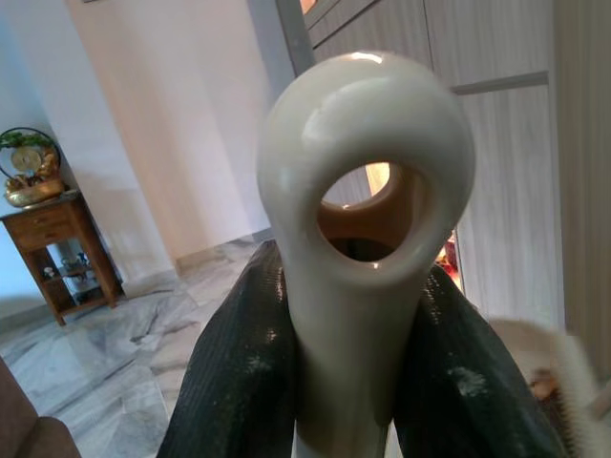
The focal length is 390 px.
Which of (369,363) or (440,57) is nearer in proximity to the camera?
(369,363)

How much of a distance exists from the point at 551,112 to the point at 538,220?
0.237 meters

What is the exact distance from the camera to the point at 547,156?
0.768m

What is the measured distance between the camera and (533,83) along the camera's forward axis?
0.741 meters

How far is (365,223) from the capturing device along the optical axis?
65mm

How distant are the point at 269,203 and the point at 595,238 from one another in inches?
38.79

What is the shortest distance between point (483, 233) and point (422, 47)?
523 millimetres

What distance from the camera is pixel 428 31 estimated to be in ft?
3.210

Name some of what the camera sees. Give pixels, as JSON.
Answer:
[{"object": "broom handle", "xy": [363, 200]}]

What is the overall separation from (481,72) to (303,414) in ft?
3.113

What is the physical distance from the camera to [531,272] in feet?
2.965

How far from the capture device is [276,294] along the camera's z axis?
0.064 m

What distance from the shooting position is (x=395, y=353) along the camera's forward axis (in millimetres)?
65

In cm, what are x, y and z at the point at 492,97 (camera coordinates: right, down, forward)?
(40.7, -28.5, 84.6)

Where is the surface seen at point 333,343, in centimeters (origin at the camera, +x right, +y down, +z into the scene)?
(0.4, 1.9, 6.1)

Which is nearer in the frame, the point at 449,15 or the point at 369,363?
the point at 369,363

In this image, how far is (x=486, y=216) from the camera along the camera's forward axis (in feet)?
3.266
